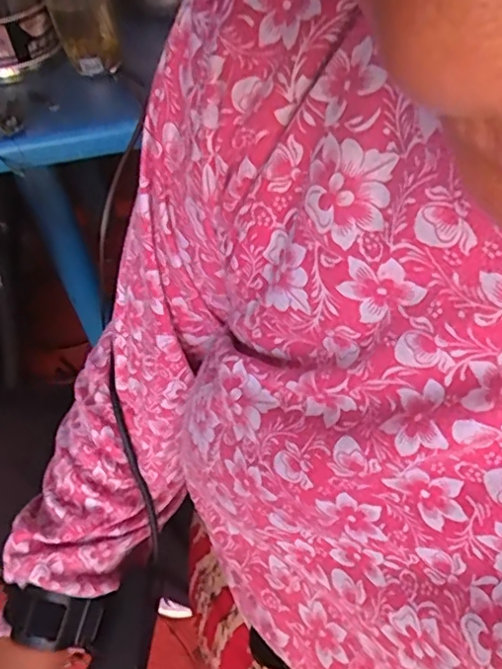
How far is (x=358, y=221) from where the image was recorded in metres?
0.198

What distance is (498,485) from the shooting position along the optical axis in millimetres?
197

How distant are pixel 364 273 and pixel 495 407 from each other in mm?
60

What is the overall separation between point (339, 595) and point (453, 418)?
0.127 meters

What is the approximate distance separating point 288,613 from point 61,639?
165 millimetres

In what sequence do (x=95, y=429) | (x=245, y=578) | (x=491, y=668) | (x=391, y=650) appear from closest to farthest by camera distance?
(x=491, y=668) → (x=391, y=650) → (x=245, y=578) → (x=95, y=429)

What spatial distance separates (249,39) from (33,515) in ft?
1.100

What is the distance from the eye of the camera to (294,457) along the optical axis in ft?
0.773

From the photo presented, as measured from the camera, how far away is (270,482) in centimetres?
25.3

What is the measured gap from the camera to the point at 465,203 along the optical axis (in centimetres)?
16.7

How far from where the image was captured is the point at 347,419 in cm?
22.4

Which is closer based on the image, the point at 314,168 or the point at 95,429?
the point at 314,168

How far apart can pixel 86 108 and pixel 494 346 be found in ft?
2.478

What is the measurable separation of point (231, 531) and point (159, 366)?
0.099m

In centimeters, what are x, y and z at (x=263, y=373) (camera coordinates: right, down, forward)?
(0.5, 1.6, 25.0)

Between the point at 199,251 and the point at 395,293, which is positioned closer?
the point at 395,293

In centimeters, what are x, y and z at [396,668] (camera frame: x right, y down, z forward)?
(6.3, 14.4, 25.1)

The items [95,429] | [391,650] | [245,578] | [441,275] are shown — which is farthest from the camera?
[95,429]

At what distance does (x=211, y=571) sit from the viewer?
0.393 meters

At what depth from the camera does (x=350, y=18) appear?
7.75 inches

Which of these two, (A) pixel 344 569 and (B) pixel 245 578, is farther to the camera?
(B) pixel 245 578

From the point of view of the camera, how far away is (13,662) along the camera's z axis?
14.42 inches

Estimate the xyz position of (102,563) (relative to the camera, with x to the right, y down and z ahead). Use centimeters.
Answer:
(-9.7, 15.0, 38.9)
